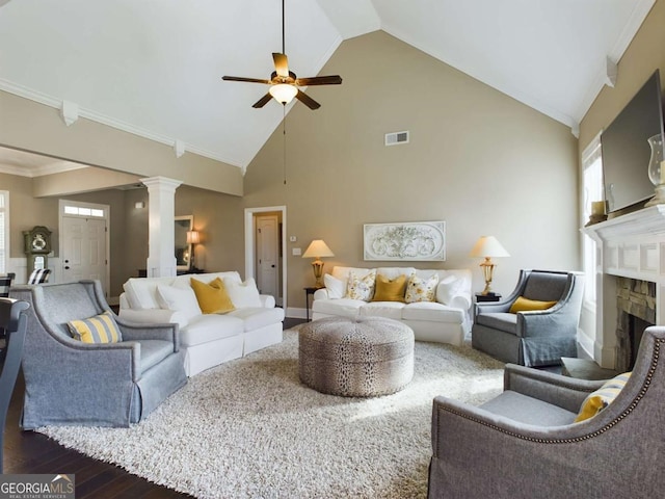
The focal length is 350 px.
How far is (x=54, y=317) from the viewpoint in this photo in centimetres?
245

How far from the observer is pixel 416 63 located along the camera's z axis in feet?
17.4

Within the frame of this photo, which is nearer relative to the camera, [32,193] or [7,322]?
[7,322]

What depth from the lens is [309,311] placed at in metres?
6.04

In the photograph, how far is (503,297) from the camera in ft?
16.1

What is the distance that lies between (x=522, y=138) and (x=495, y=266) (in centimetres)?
179

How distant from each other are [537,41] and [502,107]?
5.33 feet

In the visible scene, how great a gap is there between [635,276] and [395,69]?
444 centimetres

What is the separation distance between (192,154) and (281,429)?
478 centimetres

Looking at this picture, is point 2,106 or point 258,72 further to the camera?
point 258,72

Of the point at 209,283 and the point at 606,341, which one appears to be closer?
the point at 606,341

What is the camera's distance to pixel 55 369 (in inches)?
90.1

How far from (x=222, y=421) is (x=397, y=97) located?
5018 mm

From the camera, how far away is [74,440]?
6.99 feet

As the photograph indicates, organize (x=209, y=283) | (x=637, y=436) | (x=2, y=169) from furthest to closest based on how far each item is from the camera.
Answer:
1. (x=2, y=169)
2. (x=209, y=283)
3. (x=637, y=436)

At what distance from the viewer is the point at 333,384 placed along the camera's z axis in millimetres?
2734

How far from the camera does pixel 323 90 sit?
586 centimetres

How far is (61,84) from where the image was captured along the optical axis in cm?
376

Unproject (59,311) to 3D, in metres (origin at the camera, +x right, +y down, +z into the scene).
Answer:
(-1.96, 0.44, 2.51)

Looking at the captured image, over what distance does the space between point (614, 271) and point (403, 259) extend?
9.68ft

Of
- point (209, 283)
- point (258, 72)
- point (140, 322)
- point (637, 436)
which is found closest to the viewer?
point (637, 436)

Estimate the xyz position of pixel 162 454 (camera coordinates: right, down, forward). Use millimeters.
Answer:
(-953, 1151, 1956)

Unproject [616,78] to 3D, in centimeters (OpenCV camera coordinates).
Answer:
(238, -143, 292)
